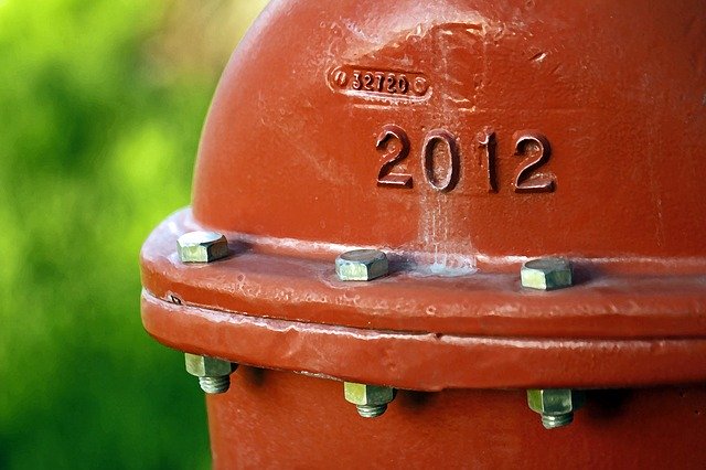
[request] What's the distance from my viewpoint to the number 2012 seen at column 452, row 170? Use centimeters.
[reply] 90.0
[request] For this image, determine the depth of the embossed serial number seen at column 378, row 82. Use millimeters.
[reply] 915
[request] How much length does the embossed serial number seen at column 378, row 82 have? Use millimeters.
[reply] 50
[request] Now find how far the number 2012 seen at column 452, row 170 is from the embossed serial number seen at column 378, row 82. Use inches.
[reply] 2.4
